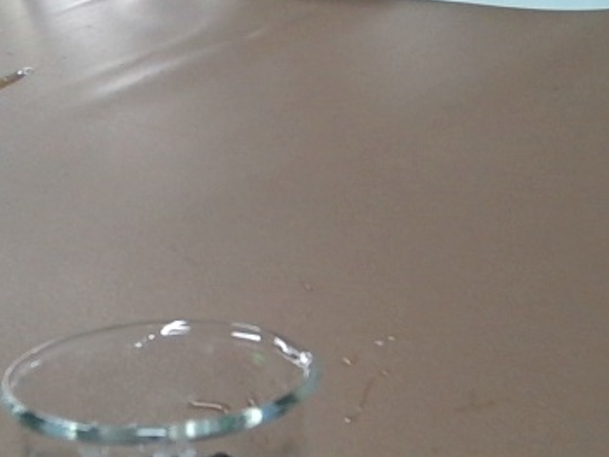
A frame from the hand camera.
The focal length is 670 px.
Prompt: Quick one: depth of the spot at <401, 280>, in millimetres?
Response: 222 millimetres

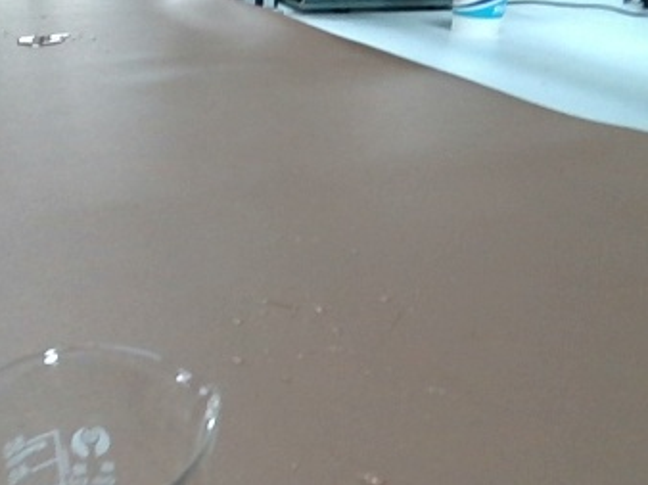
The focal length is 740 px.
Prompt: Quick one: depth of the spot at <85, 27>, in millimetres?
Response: 728 millimetres

